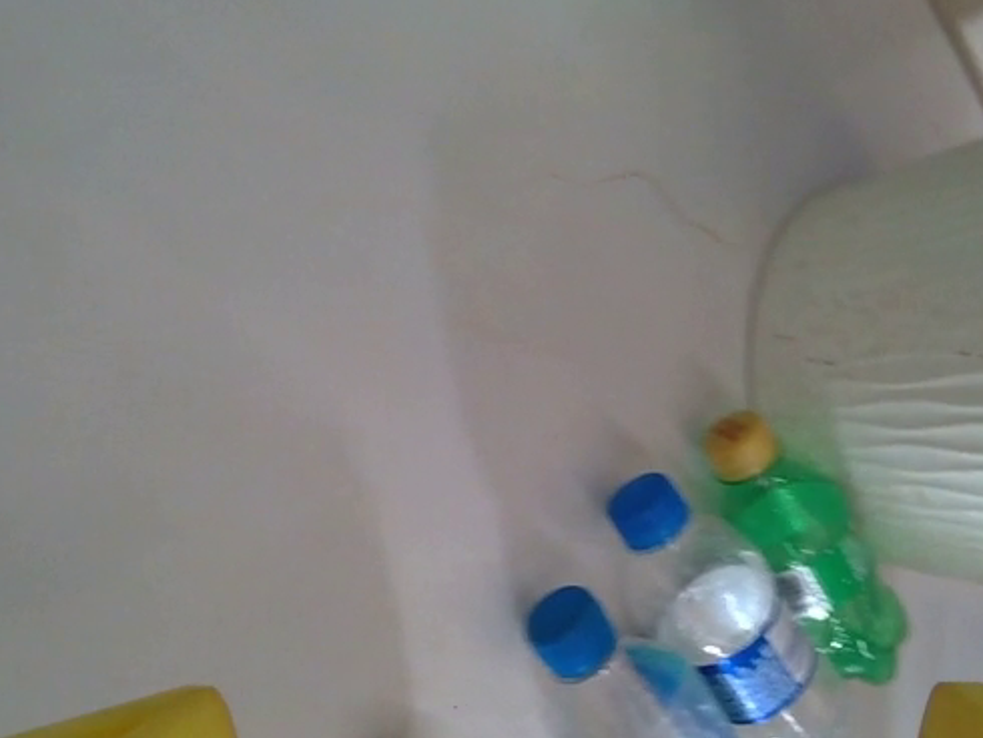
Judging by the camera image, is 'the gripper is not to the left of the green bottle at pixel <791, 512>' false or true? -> False
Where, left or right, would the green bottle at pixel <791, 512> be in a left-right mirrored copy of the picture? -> Left
